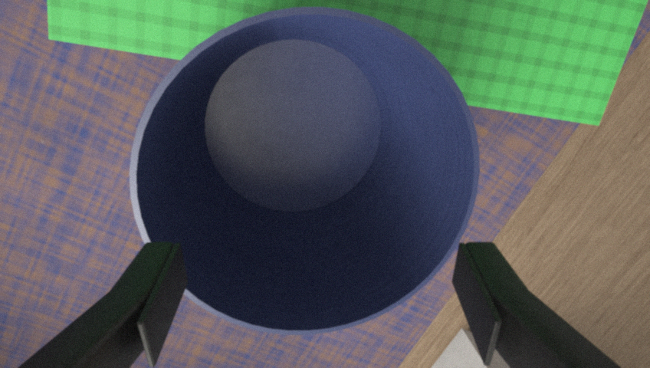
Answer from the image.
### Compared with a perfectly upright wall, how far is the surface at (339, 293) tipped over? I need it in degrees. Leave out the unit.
2

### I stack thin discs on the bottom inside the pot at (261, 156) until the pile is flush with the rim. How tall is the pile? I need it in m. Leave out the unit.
0.11

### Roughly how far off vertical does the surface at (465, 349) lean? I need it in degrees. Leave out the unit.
0

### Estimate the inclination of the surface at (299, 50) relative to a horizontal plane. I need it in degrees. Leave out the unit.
0

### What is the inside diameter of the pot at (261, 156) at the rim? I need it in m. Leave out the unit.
0.15

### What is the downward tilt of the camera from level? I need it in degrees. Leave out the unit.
67

